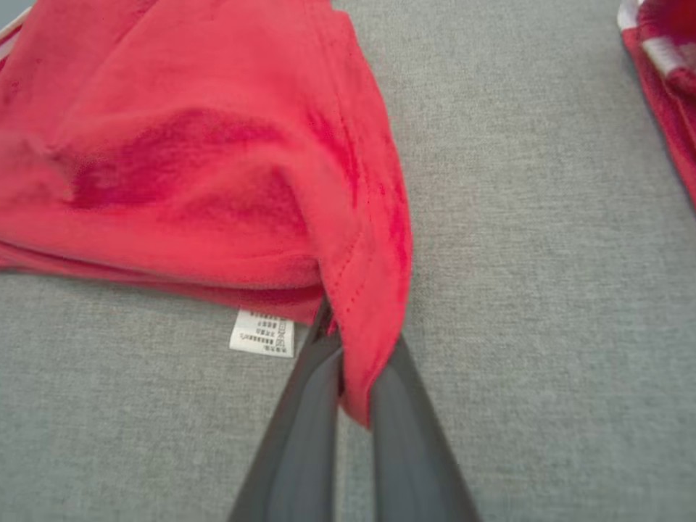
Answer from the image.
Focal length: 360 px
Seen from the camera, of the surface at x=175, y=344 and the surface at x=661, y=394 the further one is the surface at x=175, y=344.
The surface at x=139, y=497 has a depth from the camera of 0.120 metres.
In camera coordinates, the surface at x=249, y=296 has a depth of 0.139 metres.
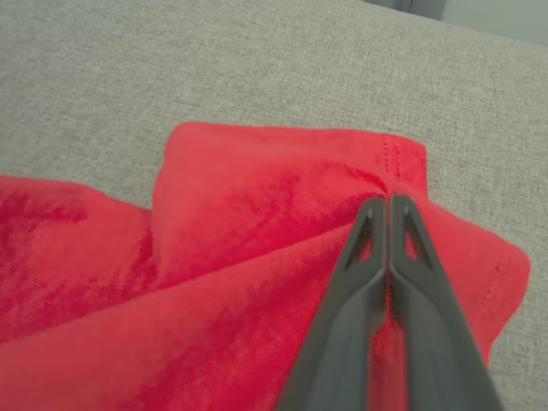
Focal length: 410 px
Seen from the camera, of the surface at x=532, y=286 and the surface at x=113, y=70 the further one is the surface at x=113, y=70.
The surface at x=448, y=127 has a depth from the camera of 0.179 metres.
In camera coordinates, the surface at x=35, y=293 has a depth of 0.141 metres.
